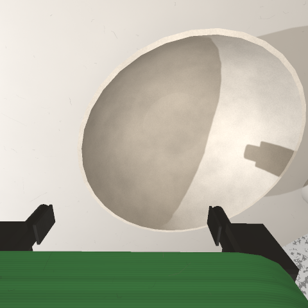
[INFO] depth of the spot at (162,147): 22.5 cm
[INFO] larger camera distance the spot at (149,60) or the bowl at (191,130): the bowl at (191,130)
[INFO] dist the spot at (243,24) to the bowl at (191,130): 10.4 cm
